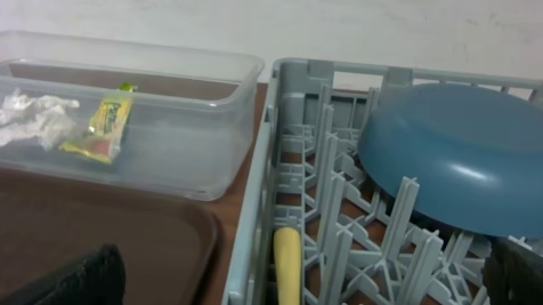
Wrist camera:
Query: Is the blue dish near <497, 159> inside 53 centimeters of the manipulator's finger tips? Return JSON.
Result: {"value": true}
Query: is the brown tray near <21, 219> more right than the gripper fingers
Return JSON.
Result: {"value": false}
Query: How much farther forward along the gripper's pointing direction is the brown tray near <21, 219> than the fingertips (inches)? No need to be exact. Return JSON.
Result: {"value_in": 7}
